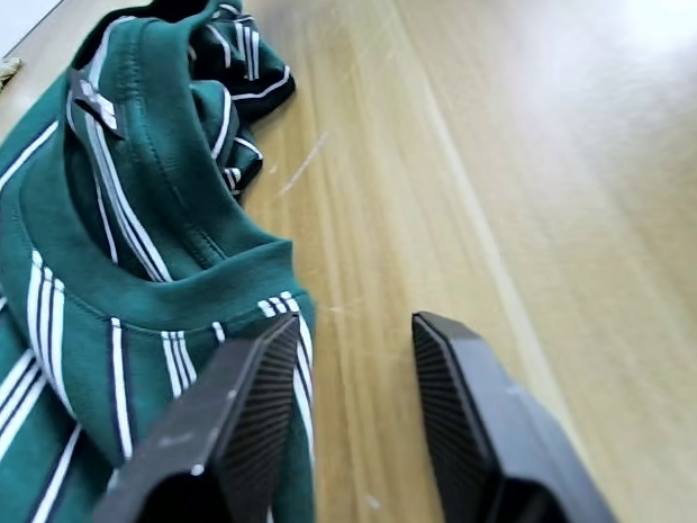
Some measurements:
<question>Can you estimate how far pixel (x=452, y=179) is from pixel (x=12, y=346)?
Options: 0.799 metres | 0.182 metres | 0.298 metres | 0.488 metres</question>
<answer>0.182 metres</answer>
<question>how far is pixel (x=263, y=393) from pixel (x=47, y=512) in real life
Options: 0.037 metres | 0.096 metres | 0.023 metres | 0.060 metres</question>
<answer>0.096 metres</answer>
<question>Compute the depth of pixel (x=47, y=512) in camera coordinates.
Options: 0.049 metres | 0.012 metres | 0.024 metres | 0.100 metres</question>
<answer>0.100 metres</answer>
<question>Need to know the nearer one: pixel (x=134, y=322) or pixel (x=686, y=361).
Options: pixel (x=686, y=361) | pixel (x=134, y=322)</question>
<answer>pixel (x=686, y=361)</answer>
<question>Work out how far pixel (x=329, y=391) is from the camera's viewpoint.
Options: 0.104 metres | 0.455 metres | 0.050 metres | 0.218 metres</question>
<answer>0.104 metres</answer>
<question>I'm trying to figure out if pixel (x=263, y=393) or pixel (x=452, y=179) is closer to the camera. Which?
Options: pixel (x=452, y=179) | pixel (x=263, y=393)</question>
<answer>pixel (x=263, y=393)</answer>
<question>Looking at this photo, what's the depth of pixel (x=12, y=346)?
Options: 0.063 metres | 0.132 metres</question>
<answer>0.132 metres</answer>
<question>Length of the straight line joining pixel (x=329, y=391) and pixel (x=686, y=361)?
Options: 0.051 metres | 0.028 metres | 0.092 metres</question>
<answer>0.092 metres</answer>
